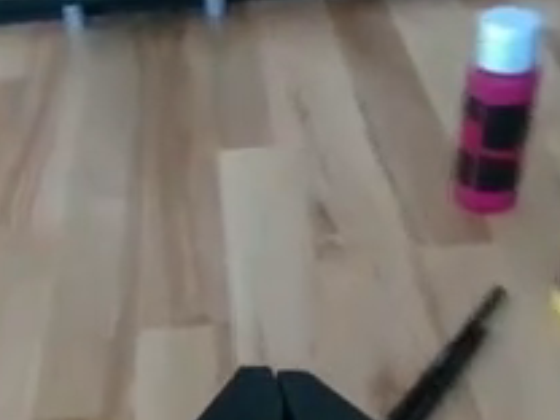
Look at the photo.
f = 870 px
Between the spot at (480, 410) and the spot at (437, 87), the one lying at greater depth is the spot at (437, 87).
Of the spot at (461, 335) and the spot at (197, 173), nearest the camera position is the spot at (461, 335).
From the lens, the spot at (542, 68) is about 574mm away.
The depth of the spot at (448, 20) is 636mm.
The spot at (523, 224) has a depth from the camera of 449mm.
